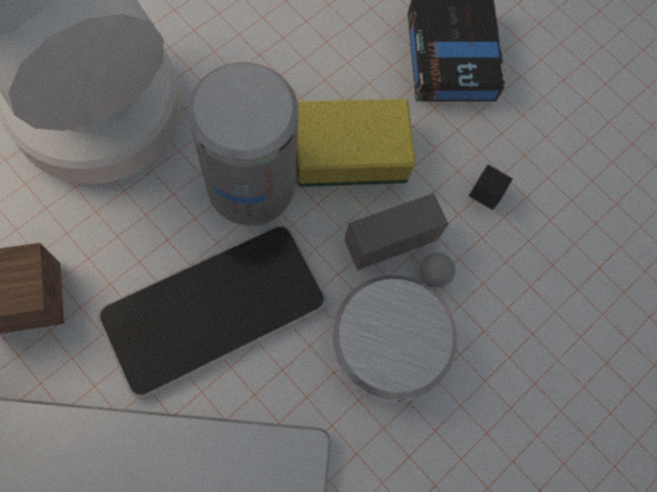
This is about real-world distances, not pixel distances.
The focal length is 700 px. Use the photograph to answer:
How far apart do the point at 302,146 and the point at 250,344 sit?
146 millimetres

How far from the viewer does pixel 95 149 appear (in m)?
0.496

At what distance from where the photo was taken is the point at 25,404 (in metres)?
0.461

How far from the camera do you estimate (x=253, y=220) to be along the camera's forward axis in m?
0.508

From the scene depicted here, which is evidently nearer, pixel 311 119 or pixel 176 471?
pixel 176 471

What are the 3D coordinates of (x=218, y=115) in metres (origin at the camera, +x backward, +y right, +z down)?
(-0.414, -0.065, -0.077)

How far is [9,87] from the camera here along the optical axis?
386 millimetres

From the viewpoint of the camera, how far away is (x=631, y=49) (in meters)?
0.596

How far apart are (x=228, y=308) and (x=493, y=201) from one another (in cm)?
21.2

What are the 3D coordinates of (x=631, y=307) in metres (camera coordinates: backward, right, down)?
(-0.523, 0.227, 0.047)

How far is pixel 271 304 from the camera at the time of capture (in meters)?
0.497

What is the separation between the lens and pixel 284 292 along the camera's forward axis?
50.0 cm

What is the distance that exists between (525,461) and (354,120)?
271mm

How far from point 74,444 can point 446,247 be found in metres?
0.293

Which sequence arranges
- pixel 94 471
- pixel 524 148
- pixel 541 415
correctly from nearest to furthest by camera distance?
pixel 94 471
pixel 541 415
pixel 524 148

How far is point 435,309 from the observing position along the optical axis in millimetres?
476
